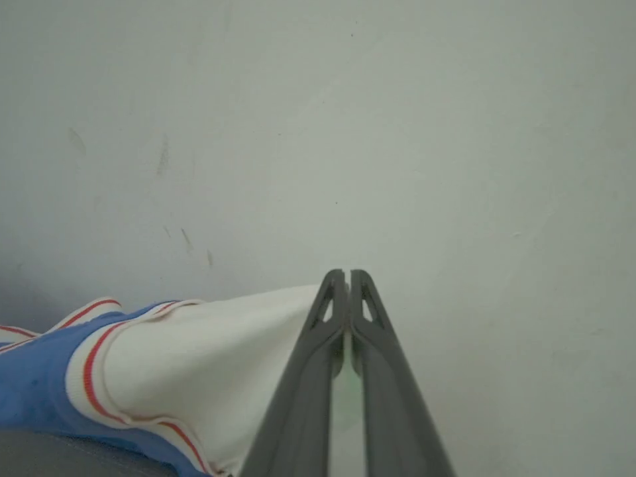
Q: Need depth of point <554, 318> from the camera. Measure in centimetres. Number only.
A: 20.1
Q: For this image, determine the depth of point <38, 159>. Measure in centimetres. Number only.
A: 23.1
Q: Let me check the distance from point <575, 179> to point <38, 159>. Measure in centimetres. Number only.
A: 33.4
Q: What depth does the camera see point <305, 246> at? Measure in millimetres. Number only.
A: 217
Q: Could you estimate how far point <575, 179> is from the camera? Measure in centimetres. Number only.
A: 16.1
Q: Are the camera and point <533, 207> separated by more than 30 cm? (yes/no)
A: No.
